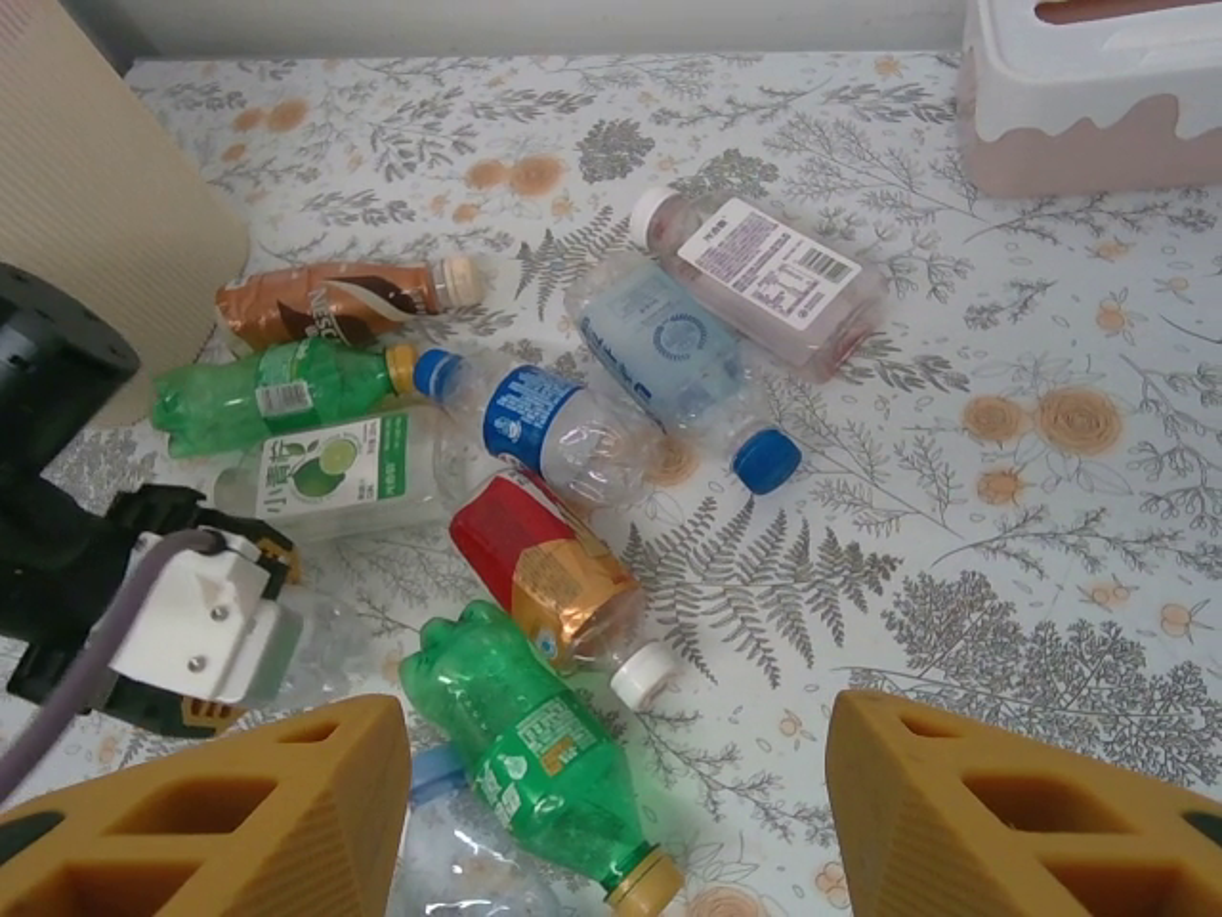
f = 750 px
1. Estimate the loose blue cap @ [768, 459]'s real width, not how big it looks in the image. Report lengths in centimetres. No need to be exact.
3 centimeters
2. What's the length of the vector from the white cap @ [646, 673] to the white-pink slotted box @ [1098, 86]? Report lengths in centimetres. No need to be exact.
37 centimeters
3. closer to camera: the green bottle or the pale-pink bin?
the green bottle
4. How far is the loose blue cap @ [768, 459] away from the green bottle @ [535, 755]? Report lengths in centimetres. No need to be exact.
18 centimeters
